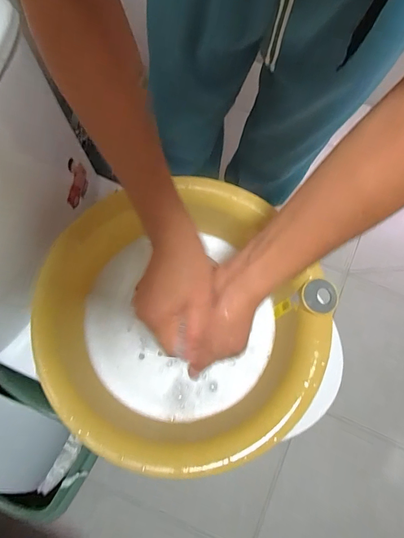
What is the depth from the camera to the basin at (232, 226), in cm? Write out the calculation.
Edges: (30, 323), (334, 323)
Physical size across the line of sight ≈ 41.4 cm
Size in pixels = 334 - 30 = 304 px
Focal length ≈ 340 px
Distance = focal length × physical size / size in pixels = 340 × 41.4 / 304 = 46.3 cm
